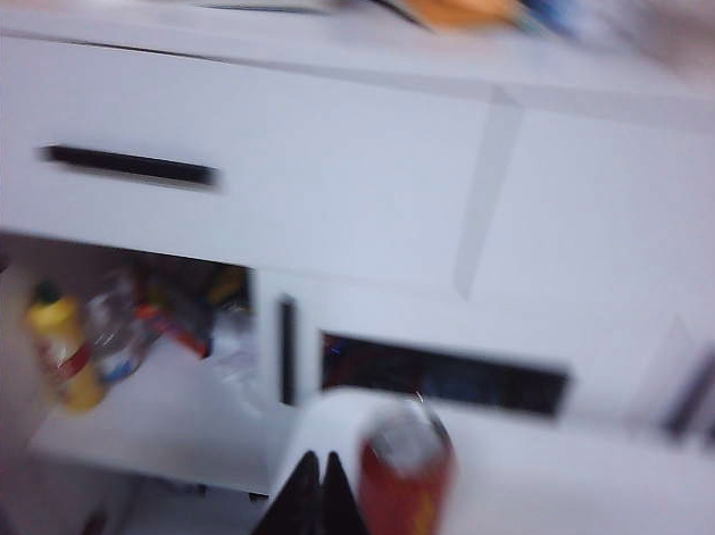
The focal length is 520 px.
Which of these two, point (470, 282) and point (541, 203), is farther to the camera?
point (470, 282)

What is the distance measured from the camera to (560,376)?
0.50m

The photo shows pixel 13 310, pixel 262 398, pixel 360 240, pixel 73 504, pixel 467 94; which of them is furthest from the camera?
pixel 73 504

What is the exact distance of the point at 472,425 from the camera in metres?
0.49

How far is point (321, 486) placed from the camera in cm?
8.9

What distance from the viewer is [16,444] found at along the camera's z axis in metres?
0.76

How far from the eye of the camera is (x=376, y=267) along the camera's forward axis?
1.530ft

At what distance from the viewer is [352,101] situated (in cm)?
38.4

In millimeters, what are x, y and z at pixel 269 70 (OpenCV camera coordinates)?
(-64, -145, 382)

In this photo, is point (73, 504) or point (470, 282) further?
point (73, 504)

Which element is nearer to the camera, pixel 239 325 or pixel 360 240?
pixel 360 240

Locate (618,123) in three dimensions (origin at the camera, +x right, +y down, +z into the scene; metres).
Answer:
(0.181, -0.100, 0.357)

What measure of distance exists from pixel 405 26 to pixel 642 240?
0.853 feet

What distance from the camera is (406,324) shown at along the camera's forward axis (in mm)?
499

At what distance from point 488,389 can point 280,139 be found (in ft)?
1.06

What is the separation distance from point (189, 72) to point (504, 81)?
0.764 feet

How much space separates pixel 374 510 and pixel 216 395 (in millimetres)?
586

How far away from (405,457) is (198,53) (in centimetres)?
32.2

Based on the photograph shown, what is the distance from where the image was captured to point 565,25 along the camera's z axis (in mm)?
416

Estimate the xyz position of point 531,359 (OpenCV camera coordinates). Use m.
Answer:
(0.167, 0.088, 0.496)

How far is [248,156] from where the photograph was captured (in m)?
0.43

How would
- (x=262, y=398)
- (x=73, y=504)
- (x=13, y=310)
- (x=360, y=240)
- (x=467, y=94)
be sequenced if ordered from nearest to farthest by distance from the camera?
(x=467, y=94) → (x=360, y=240) → (x=262, y=398) → (x=13, y=310) → (x=73, y=504)

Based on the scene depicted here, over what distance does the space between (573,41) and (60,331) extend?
2.369 feet
